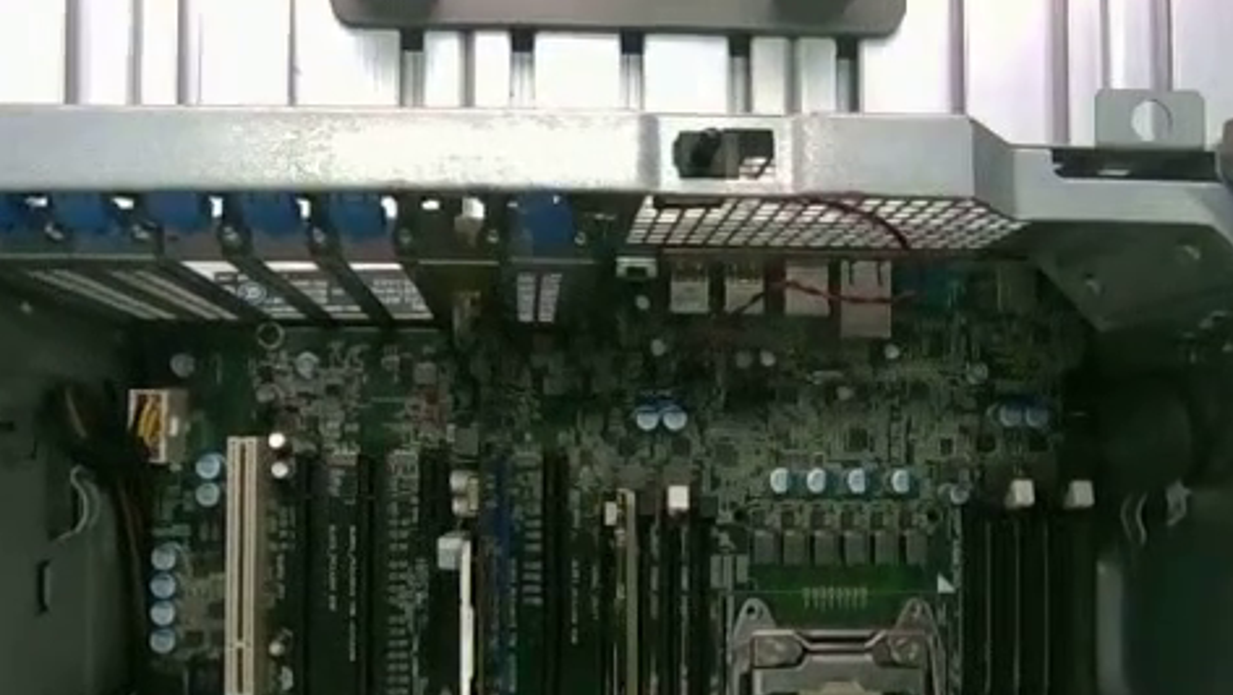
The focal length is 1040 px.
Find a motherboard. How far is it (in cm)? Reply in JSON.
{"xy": [633, 625], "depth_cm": 34.6}
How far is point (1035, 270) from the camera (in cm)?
33.6
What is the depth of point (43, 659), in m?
0.287
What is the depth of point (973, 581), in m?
0.354
